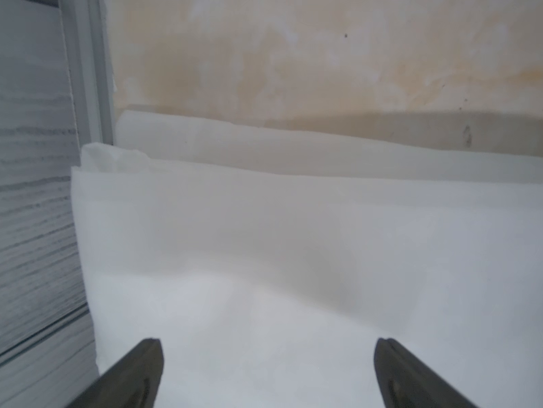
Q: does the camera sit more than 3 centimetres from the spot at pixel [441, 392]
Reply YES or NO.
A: YES.
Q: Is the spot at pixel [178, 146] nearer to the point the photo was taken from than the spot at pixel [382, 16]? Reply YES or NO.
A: NO.
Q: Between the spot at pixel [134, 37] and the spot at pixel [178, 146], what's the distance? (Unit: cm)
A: 6.0 centimetres.
